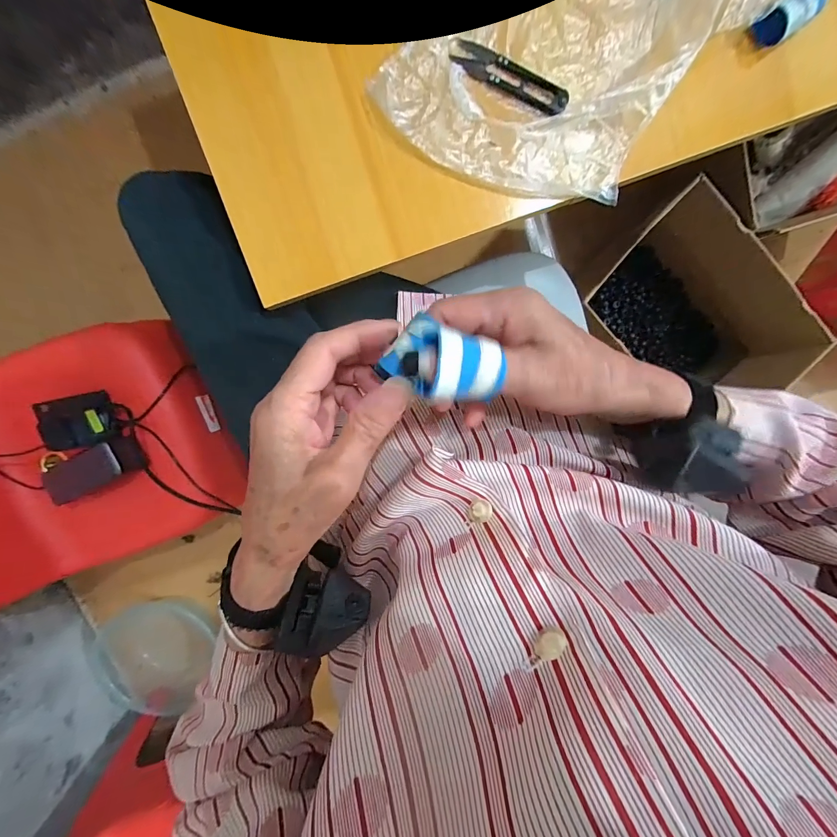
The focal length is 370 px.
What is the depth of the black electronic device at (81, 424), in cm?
51.6
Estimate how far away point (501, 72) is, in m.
0.300
